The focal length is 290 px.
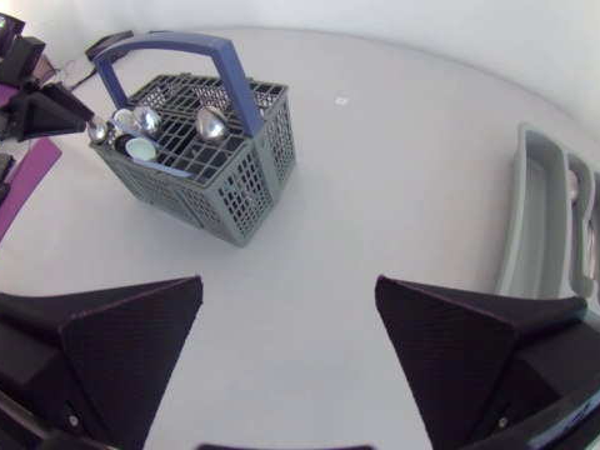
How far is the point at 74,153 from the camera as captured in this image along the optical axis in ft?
1.534

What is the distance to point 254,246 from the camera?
0.319m

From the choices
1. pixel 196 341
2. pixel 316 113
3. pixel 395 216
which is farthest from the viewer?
pixel 316 113

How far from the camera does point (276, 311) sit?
0.281 meters

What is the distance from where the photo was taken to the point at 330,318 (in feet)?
0.891

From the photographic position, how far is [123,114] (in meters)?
0.248

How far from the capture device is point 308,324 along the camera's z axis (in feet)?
0.890

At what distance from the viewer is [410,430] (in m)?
0.205

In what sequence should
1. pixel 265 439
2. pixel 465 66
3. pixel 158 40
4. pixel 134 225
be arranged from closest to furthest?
pixel 158 40 → pixel 265 439 → pixel 134 225 → pixel 465 66

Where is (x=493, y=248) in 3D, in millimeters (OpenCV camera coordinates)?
(231, 30, 283)

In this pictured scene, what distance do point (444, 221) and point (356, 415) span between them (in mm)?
234

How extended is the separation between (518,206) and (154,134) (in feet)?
1.322

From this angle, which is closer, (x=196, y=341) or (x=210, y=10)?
(x=196, y=341)

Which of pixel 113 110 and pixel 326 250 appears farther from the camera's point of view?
pixel 113 110

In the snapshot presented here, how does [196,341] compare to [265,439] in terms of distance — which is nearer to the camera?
[265,439]

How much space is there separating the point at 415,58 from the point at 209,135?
1.642ft

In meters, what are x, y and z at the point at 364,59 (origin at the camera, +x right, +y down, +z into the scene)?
(0.133, -0.334, 0.497)

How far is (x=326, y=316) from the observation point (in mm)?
273

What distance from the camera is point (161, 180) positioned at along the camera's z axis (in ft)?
0.799

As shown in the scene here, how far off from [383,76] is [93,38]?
140.0cm

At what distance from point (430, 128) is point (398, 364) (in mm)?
333

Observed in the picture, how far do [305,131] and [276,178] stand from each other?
12.3 centimetres

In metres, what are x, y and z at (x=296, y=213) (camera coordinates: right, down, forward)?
(-0.004, -0.014, 0.335)
